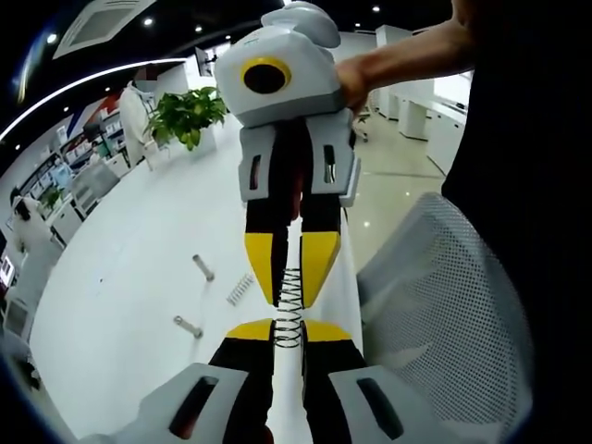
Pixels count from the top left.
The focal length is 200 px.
how far away is the point at (178, 220) from the camera in this shot
Use a full sentence.

The point at (178, 220) has a depth from the camera of 437 millimetres.

What's the depth of the point at (426, 280) in this frame? Use a full sentence.

The z-distance from the camera to the point at (426, 280) is 179 millimetres.

In terms of distance to the camera, which is greater: the point at (326, 141) or the point at (437, 164)? Use a full sentence.

Of the point at (326, 141) and the point at (437, 164), the camera is farther from the point at (437, 164).

What is the depth value of the point at (225, 128)? Use a full sentence.

The camera sees the point at (225, 128) at a depth of 1107 millimetres.

